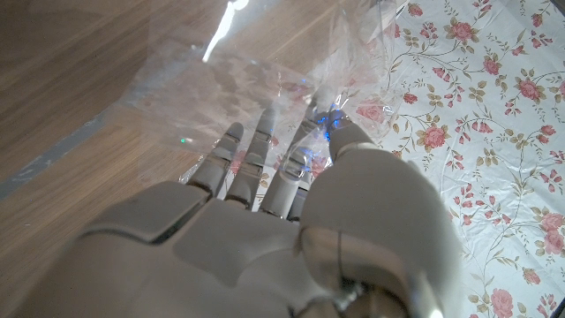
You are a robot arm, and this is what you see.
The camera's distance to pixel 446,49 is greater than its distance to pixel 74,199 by 0.293 metres.
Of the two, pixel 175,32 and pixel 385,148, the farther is pixel 385,148.
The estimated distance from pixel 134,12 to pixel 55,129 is 0.134 metres.
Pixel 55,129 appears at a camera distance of 0.193 metres.
